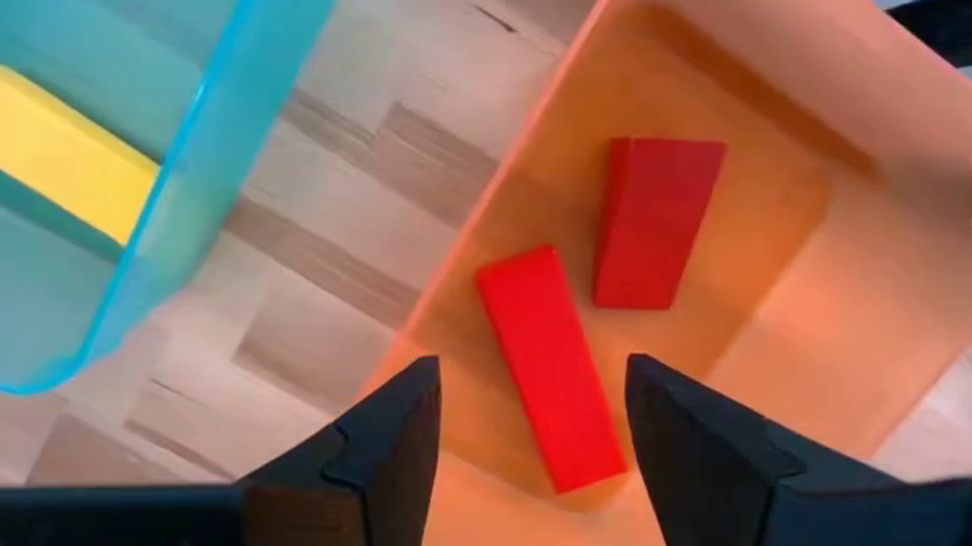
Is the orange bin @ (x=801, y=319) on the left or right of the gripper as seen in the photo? right
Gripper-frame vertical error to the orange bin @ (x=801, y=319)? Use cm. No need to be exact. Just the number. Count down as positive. 3
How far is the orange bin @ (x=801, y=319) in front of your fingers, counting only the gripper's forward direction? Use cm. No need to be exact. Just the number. 9
